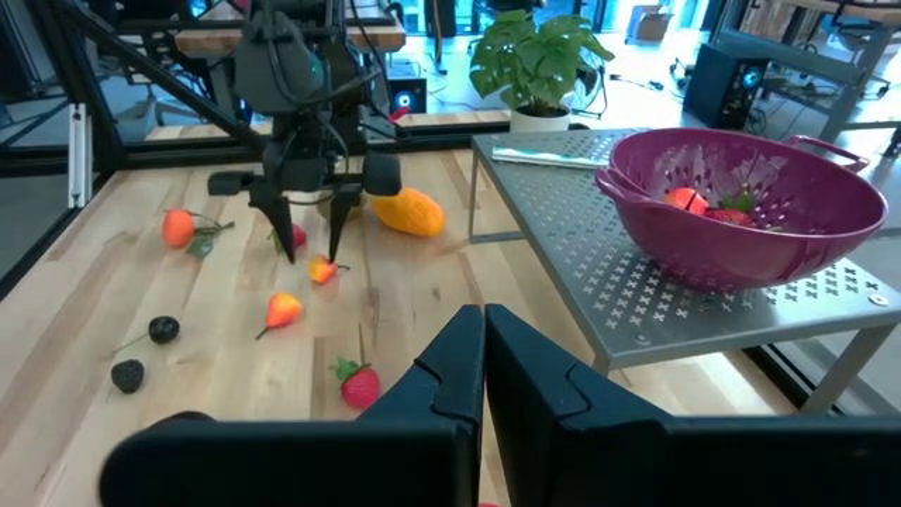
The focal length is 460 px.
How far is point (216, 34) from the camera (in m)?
1.583
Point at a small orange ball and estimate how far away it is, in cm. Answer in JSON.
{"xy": [179, 220], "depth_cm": 54.0}
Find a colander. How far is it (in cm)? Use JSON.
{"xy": [818, 202], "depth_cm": 29.4}
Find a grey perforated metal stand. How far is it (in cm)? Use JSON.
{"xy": [652, 321], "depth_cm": 27.4}
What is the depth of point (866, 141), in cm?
294.8
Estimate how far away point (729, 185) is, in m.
0.332
